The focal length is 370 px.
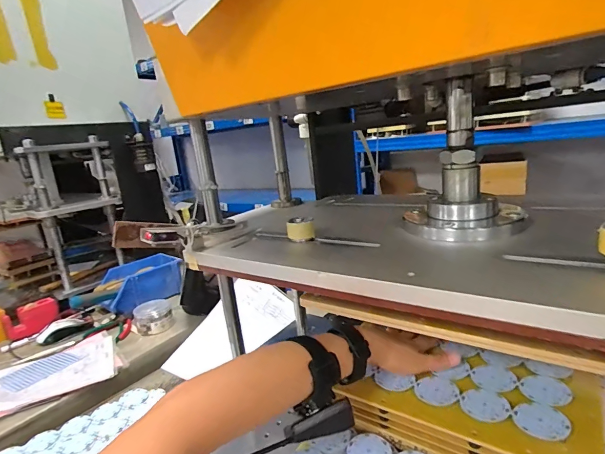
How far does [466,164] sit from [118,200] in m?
1.220

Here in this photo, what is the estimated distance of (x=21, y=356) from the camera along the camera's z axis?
95.3 cm

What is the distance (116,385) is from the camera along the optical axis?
80.5 centimetres

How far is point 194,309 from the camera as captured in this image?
3.422 ft

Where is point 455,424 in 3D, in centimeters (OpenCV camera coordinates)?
(15.8, 20.3, 37.8)

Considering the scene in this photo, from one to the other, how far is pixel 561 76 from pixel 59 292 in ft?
4.484

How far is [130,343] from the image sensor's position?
0.954 metres

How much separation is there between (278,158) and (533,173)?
4.974ft

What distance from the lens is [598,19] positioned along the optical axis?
203 millimetres

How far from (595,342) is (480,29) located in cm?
21.4

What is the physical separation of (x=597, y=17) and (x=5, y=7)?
139.2 centimetres

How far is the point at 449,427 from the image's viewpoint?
0.379 m

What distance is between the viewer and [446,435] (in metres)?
0.378

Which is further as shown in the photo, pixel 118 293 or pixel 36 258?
pixel 36 258

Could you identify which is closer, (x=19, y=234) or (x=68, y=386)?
(x=68, y=386)

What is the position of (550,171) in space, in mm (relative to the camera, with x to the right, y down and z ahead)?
(1138, -252, 1676)

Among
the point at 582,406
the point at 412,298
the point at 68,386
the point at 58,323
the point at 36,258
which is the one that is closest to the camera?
the point at 412,298

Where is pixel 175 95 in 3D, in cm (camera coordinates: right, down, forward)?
(-15.2, -15.8, 44.0)

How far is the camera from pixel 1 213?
3.452 ft

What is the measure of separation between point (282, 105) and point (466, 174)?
370mm

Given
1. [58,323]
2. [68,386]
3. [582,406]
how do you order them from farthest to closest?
1. [58,323]
2. [68,386]
3. [582,406]

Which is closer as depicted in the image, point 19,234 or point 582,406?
point 582,406

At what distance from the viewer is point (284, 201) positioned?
0.710m
